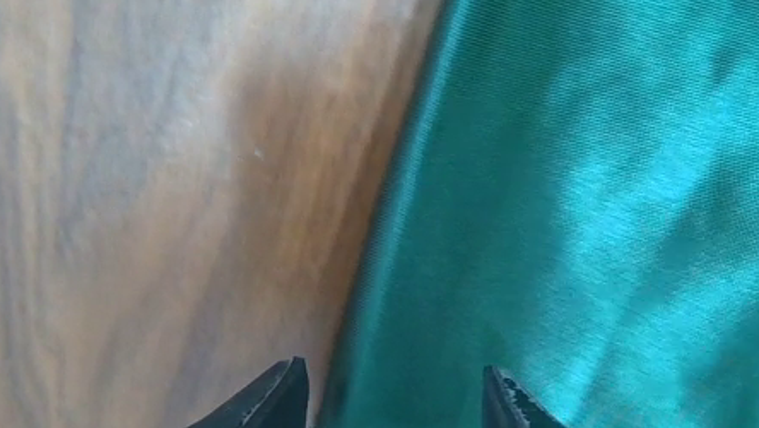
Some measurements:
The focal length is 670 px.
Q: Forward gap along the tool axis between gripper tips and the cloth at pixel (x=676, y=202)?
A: 4.2 centimeters
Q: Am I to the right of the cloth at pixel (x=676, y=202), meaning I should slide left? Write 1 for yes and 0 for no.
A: 0
